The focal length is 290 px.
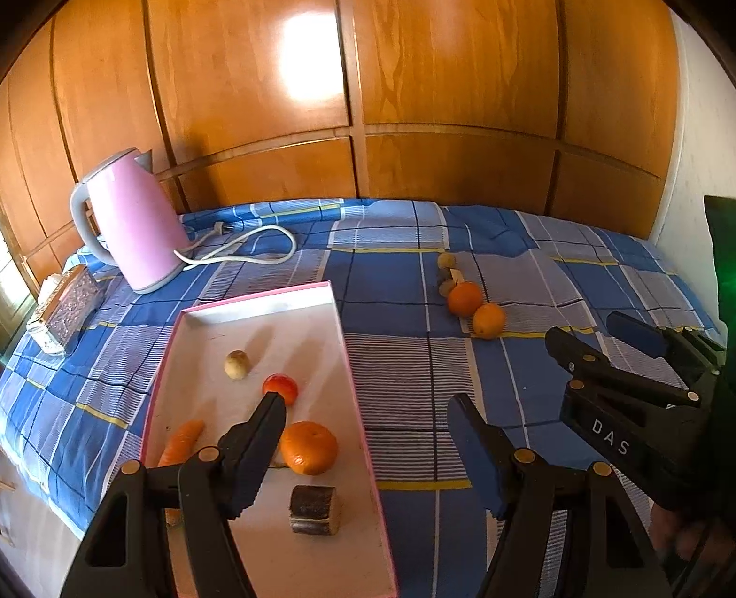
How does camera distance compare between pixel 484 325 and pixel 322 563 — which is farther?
pixel 484 325

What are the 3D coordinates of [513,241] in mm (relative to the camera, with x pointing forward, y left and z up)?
(398, -223, 92)

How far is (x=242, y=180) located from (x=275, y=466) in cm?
50.4

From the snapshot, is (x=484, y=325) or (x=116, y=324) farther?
(x=116, y=324)

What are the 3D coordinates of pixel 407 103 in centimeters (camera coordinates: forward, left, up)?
(40.0, -6.7, 32.9)

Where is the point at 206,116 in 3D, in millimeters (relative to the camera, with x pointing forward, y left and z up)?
(400, 299, 351)

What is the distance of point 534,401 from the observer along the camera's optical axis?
21.7cm

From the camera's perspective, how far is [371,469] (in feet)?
0.526

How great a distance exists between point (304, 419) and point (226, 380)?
0.094 meters

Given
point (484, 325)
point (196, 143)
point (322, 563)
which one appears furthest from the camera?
point (196, 143)

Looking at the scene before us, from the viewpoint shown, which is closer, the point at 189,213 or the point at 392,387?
the point at 392,387

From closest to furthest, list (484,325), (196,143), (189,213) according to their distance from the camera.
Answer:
1. (484,325)
2. (196,143)
3. (189,213)

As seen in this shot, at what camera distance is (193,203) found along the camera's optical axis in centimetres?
51.4

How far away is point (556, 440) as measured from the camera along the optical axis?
7.23 inches

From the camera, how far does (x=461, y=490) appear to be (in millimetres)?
167

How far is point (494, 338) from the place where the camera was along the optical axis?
0.922ft

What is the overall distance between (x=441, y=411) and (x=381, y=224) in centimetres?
31.0

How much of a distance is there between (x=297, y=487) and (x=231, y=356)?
0.465 ft

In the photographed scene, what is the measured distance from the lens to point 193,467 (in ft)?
0.205

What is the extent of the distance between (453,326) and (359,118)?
1.247 feet

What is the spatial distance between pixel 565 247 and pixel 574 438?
340 mm

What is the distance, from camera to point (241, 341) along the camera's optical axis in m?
0.289

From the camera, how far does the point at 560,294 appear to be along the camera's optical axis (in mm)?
316
